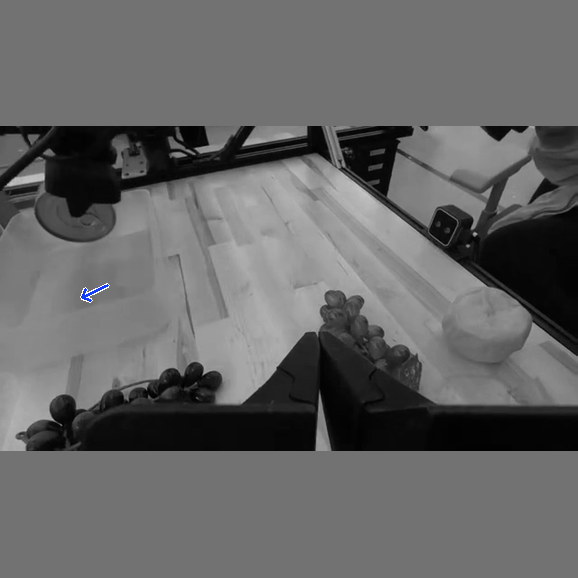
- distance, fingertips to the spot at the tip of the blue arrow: 0.40 m
